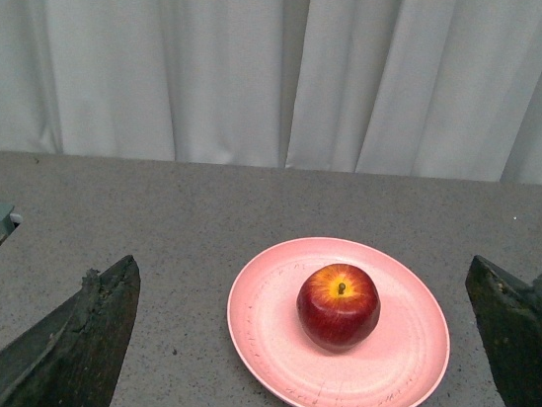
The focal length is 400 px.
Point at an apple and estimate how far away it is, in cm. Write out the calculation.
Pixel: (339, 306)
Opposite edges: (304, 328), (373, 282)
Apparent size = √((373 − 304)² + (328 − 282)²) = 83 px
True size ≈ 8.0 cm
Depth = focal length × true size ÷ apparent size = 400 × 8.0 ÷ 83 = 38.6 cm
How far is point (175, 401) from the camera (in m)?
0.349
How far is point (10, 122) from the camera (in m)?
0.689
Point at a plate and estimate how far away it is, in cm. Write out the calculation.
Pixel: (392, 359)
Opposite edges: (236, 278), (440, 380)
Apparent size = √((440 − 236)² + (380 − 278)²) = 228 px
True size ≈ 22.2 cm
Depth = focal length × true size ÷ apparent size = 400 × 22.2 ÷ 228 = 38.9 cm
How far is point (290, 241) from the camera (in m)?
0.494
